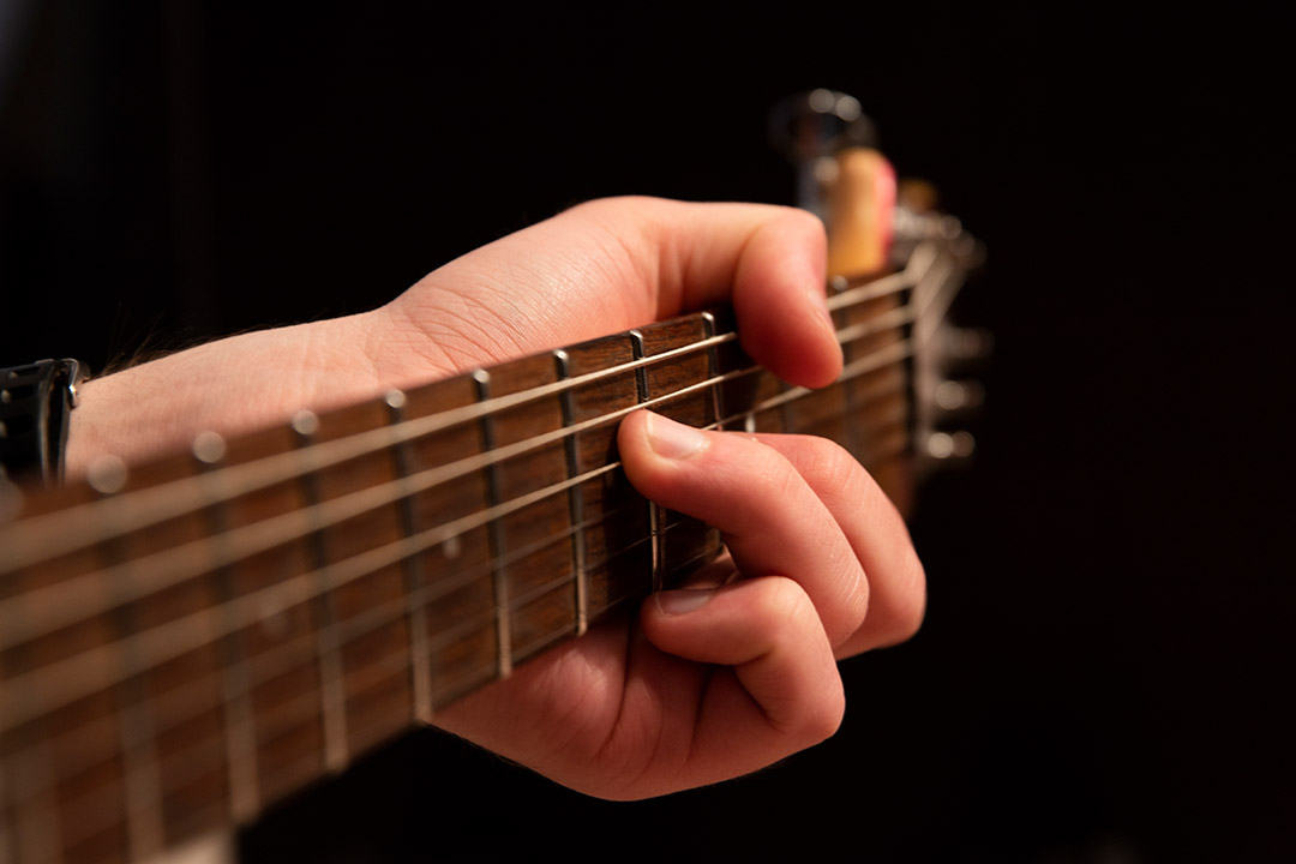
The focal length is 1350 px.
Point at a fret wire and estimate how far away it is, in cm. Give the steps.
Location: (231, 667)
Edge pixels: (210, 450), (246, 820)
Size in pixels = √((246 - 210)² + (820 - 450)²) = 372 px
Physical size ≈ 4.9 cm
Depth = focal length · physical size / size in pixels = 1350 · 4.9 / 372 = 17.8 cm
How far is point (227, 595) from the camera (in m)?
0.17
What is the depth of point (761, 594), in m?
0.26
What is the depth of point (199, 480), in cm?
17.1
